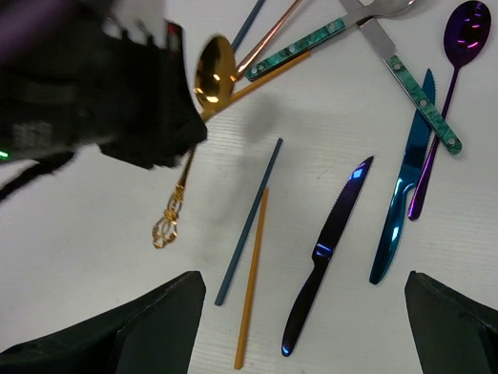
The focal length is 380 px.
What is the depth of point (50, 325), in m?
0.440
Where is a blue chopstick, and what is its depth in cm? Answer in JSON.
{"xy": [250, 220], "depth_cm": 39.1}
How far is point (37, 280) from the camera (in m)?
0.448
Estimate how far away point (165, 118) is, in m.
0.249
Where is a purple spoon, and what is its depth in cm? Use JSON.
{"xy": [467, 34], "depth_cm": 34.1}
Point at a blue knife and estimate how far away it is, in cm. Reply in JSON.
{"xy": [401, 191], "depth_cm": 35.9}
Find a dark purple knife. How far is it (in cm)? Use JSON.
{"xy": [324, 253], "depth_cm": 37.1}
